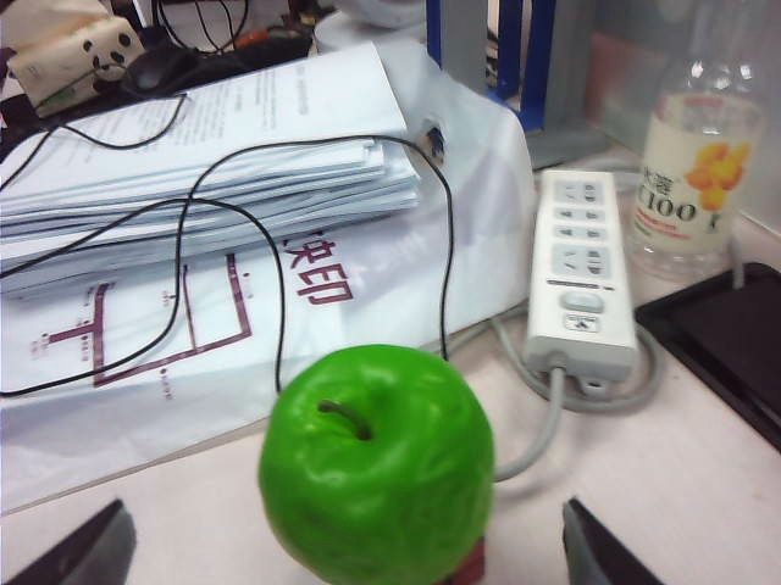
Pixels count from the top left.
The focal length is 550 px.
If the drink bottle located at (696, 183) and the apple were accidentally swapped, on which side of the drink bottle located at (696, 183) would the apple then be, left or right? right
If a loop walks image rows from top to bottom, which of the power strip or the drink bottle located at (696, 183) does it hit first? the drink bottle
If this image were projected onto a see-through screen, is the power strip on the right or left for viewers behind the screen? left
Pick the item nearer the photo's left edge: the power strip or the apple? the apple
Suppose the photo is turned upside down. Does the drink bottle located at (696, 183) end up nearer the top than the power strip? no
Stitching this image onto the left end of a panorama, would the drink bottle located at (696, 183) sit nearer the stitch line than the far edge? yes
